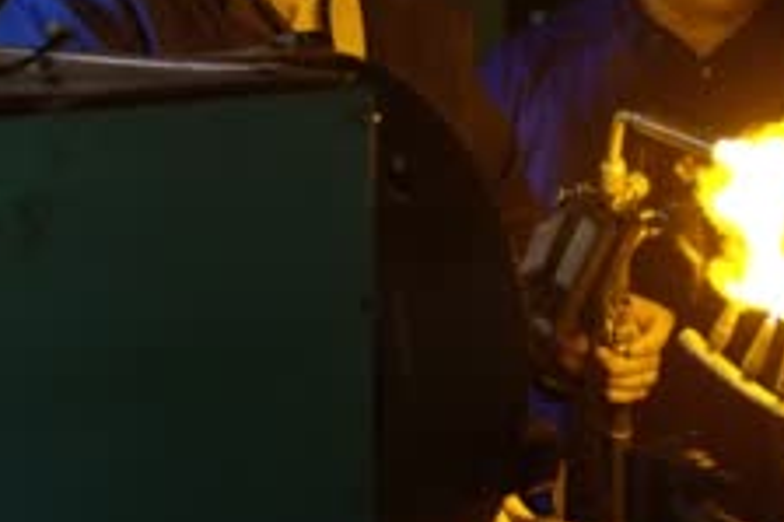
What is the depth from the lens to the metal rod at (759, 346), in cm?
168.4
